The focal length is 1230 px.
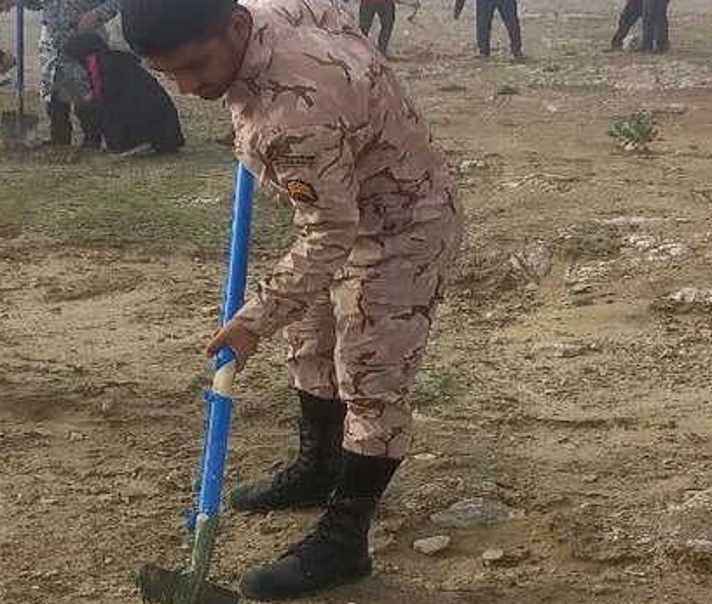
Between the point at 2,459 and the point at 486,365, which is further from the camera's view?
the point at 486,365

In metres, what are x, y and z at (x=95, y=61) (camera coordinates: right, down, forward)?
(-1.83, -1.68, 8.53)

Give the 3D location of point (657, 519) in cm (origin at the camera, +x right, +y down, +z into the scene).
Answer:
(80, 57, 329)

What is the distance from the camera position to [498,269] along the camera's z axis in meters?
5.72

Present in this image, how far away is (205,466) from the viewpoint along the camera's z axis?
280 centimetres

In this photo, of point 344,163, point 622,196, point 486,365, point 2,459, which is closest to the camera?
point 344,163

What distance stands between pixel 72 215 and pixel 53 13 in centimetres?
227

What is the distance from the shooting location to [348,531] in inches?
118

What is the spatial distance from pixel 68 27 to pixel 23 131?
41.3 inches

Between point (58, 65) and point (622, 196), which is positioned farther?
point (58, 65)

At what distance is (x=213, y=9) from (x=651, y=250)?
380 cm

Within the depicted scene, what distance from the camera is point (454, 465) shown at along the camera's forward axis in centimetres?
370

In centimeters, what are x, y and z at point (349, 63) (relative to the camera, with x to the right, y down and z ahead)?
(-1, -49, 249)

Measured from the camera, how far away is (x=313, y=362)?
3239mm

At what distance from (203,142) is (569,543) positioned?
6698mm

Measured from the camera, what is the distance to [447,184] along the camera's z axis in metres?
2.89

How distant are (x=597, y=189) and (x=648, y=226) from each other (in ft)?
3.04

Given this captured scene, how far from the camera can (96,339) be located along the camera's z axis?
16.1 ft

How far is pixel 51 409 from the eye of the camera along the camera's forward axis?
163 inches

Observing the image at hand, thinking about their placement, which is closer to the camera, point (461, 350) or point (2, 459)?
point (2, 459)

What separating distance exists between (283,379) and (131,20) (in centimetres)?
227

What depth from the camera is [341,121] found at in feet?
7.94

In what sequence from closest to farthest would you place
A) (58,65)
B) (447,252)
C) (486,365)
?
(447,252), (486,365), (58,65)
